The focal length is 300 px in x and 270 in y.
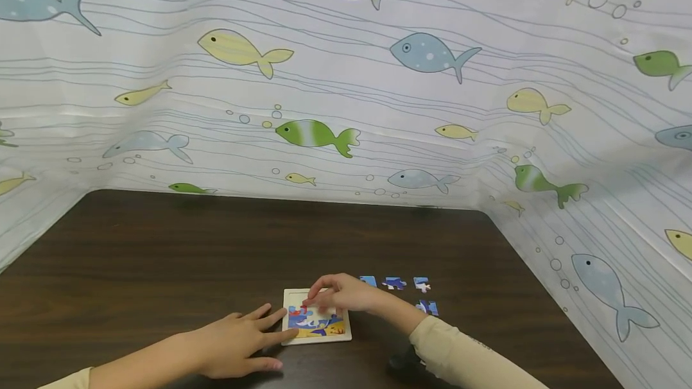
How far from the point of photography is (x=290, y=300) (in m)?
0.52

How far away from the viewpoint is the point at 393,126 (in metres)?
0.61

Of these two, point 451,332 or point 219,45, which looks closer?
point 451,332

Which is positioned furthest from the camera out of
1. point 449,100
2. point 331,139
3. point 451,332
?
point 331,139

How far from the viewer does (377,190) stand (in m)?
0.72

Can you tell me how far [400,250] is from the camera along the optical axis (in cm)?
68.1

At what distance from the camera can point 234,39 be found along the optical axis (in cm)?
48.6

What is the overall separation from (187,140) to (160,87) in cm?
12.4

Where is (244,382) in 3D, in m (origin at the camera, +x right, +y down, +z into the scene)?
(-0.142, 0.292, 0.412)

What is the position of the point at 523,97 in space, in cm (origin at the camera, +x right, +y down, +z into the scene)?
(36.7, -22.3, 61.4)

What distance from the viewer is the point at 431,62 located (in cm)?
53.0

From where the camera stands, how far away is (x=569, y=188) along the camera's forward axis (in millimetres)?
607

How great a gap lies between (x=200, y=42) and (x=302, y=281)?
1.576ft

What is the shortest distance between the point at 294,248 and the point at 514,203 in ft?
1.81

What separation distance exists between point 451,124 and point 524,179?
0.757 ft

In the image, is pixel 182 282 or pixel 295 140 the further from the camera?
pixel 295 140

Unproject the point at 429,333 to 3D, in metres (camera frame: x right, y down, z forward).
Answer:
(0.110, 0.203, 0.382)

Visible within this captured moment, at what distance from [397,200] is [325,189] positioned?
7.50 inches

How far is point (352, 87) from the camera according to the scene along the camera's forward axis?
55.6 centimetres

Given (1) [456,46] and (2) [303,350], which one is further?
(1) [456,46]

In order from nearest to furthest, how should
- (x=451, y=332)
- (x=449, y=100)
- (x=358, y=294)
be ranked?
(x=451, y=332) < (x=358, y=294) < (x=449, y=100)

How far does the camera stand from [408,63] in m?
0.54

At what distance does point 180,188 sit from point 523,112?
77.9 centimetres
